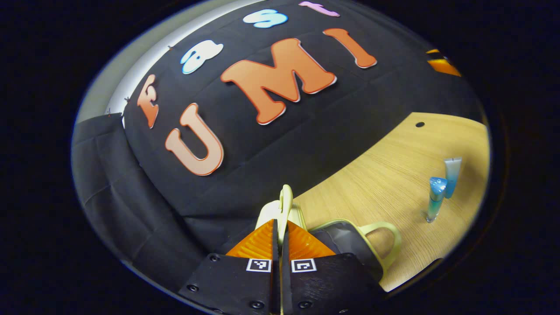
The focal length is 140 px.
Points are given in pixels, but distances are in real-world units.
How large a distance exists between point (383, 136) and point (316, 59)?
0.561 m

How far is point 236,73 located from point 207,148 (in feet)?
1.281

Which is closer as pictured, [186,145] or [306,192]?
[186,145]

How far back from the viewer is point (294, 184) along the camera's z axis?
0.673 meters

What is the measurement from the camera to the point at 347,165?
66.4 centimetres

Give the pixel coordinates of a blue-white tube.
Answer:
(451,170)

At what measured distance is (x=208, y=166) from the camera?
0.599m

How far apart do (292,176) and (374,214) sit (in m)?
0.413

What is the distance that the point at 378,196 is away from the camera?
1.215 feet

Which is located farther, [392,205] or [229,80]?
[229,80]

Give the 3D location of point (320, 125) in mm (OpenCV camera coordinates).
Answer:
(175, -171, 566)

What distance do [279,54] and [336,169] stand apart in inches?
26.25

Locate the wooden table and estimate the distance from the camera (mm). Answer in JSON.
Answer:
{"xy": [385, 175], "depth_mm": 419}

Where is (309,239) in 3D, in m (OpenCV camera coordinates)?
(0.025, 0.075, 0.098)

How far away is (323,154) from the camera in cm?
62.3

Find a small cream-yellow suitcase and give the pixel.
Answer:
[345,243]

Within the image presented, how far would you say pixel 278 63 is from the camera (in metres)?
0.434

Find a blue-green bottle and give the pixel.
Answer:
[435,199]

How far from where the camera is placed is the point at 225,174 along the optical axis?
0.622m

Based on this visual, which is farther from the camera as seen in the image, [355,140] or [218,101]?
[355,140]

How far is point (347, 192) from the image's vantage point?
507 mm
